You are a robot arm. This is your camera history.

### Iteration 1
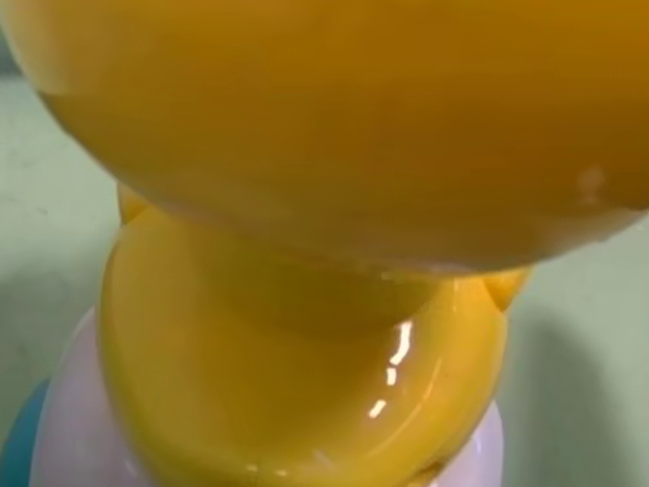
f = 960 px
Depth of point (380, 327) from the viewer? About 0.082 m.

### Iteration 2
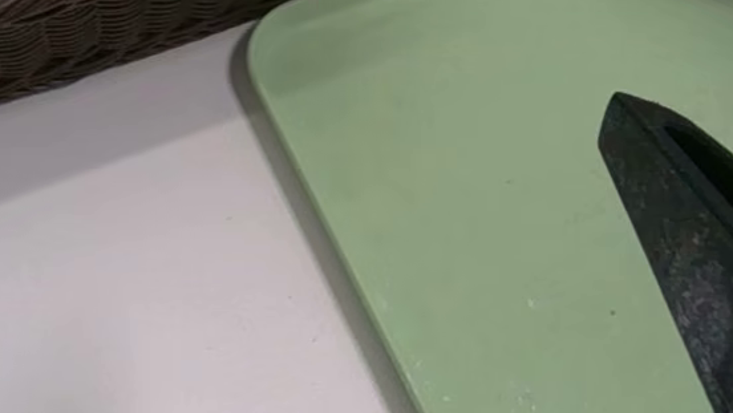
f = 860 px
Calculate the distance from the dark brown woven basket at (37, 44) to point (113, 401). About 0.142 m.
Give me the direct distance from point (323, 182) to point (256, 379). About 0.086 m.
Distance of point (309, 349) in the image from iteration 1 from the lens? About 0.081 m.
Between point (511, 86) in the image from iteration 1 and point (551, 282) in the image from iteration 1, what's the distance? About 0.113 m.
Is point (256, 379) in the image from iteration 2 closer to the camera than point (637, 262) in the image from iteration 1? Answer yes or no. No.
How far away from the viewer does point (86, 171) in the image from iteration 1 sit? About 0.152 m.
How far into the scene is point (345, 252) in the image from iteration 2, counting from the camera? About 0.339 m.
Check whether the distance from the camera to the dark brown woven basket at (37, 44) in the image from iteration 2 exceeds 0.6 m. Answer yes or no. No.
